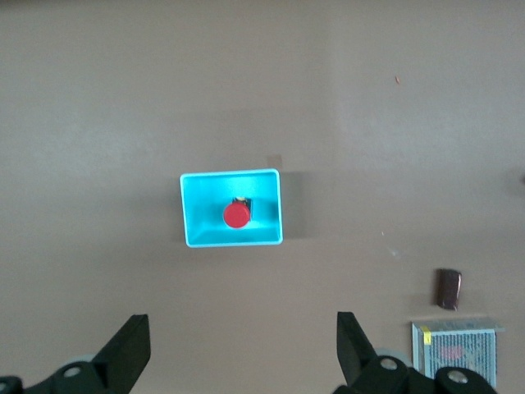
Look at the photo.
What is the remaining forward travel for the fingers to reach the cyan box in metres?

Along the tool axis, the cyan box sits beyond the tool tip by 0.376 m.

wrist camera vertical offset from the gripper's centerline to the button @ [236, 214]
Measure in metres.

In the wrist view, the vertical jog that puts the tool tip in line with the button @ [236, 214] is 0.017 m up.

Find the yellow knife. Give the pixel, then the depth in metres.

I don't see any yellow knife in this image.

